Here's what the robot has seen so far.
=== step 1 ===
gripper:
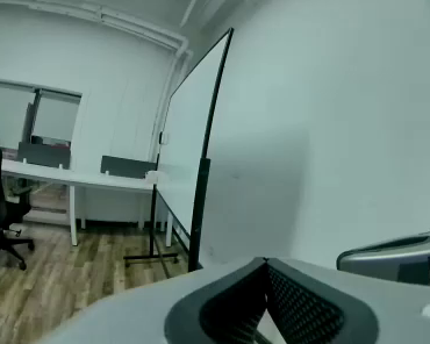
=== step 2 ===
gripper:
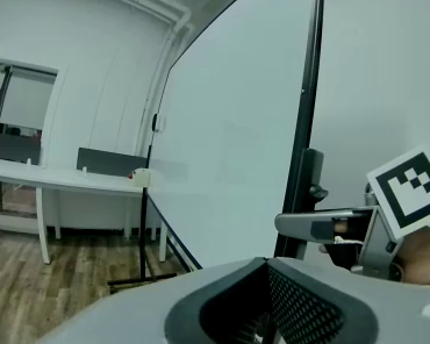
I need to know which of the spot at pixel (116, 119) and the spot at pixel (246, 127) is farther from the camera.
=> the spot at pixel (116, 119)
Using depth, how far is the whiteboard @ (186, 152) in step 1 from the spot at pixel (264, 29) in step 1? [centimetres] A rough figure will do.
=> 145 cm
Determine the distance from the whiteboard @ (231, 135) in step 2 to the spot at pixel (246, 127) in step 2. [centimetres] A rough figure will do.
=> 5 cm
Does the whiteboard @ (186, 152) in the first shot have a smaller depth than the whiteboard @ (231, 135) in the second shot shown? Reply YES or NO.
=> NO
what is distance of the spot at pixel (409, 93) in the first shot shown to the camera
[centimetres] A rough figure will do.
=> 37 cm
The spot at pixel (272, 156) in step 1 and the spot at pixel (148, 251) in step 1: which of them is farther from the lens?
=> the spot at pixel (148, 251) in step 1
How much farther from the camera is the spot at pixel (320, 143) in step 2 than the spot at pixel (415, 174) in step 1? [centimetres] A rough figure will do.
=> 31 cm
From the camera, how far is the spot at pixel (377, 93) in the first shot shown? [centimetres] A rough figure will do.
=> 49 cm
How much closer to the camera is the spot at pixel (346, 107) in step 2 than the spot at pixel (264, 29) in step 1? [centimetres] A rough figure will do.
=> 79 cm
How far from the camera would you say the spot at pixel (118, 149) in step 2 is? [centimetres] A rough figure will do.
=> 209 cm
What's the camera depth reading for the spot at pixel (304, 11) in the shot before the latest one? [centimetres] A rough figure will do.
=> 93 cm
